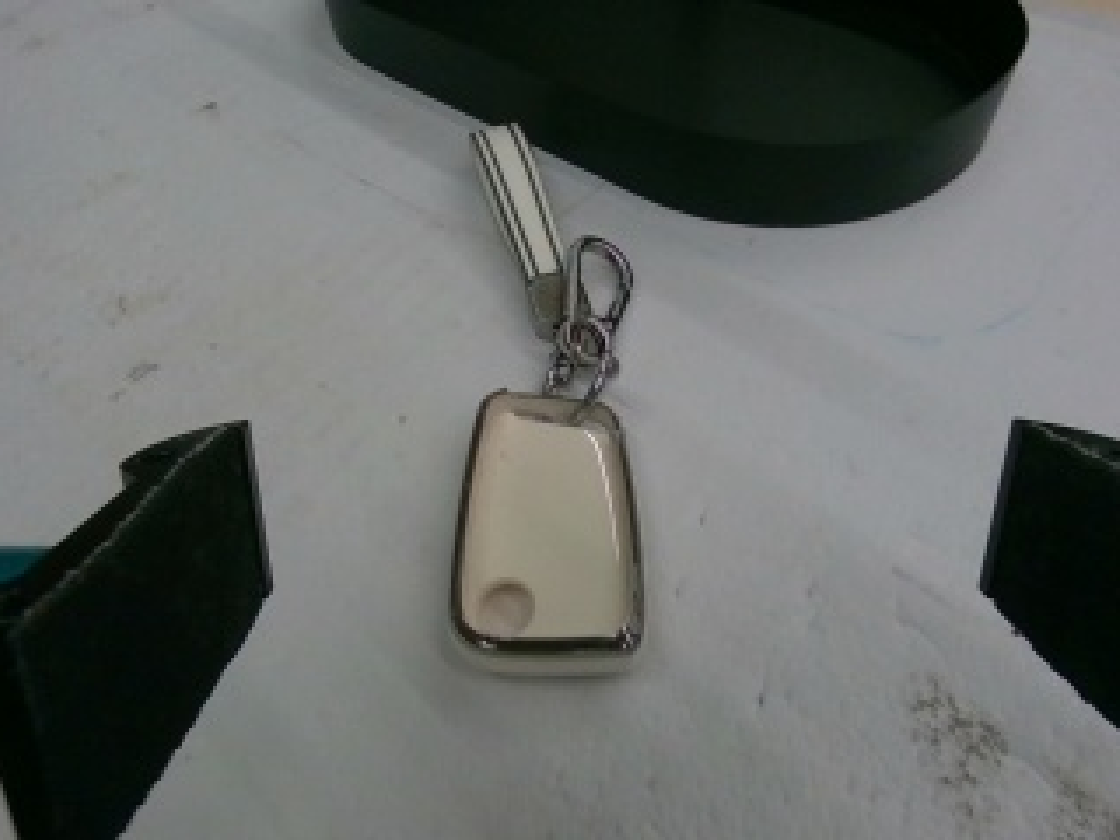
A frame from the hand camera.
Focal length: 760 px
Question: What does the white key fob located at (544, 586) measure across?
Answer: A gripper closing on the white key fob located at (544, 586) needs an opening of about 3.8 centimeters.

Question: How much distance separates the camera from the white key fob located at (544, 586)?
Answer: The z-distance from the camera to the white key fob located at (544, 586) is 16.1 centimeters.

